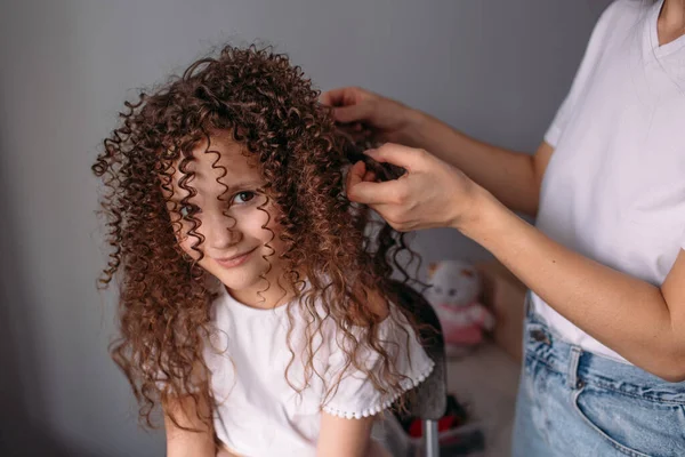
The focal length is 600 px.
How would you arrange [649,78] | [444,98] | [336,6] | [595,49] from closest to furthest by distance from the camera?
[649,78]
[595,49]
[336,6]
[444,98]

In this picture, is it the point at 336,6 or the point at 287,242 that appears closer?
the point at 287,242

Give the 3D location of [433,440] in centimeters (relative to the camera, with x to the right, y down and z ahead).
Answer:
(16, 37, 105)

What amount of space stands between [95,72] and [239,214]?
0.49 meters

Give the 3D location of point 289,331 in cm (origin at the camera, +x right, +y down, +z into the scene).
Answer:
(-8, 15, 88)

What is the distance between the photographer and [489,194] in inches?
28.5

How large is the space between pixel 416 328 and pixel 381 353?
3.1 inches

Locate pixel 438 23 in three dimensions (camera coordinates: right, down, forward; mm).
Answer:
(223, -473, 1385)

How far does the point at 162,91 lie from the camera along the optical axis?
82 cm

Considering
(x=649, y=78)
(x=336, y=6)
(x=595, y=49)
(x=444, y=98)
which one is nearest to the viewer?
(x=649, y=78)

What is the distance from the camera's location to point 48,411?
128 cm

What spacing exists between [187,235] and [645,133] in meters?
0.59

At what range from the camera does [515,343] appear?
69.2 inches

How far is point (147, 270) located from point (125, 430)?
64cm

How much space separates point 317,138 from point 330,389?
37 cm

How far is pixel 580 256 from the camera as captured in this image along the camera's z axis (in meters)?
0.70

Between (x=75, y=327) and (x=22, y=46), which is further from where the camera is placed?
(x=75, y=327)

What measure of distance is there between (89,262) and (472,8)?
102 cm

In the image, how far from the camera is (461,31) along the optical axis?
142 centimetres

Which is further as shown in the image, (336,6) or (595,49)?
(336,6)

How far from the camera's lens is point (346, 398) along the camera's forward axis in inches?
34.9

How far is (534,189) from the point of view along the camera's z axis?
3.38 ft

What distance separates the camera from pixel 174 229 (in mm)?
833
